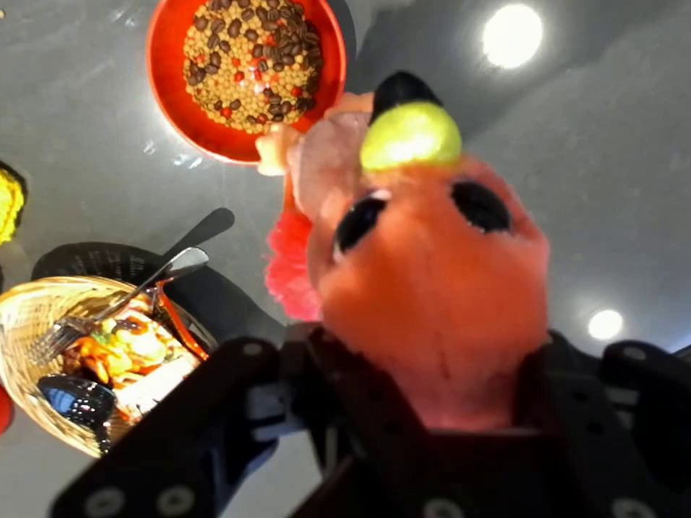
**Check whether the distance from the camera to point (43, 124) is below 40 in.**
Yep.

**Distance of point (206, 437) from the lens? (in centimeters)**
9.1 cm.

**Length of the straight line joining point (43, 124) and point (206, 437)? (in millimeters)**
428 mm.

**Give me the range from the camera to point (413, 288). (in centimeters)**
11.8 cm.

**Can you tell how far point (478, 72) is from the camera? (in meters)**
0.446 m.

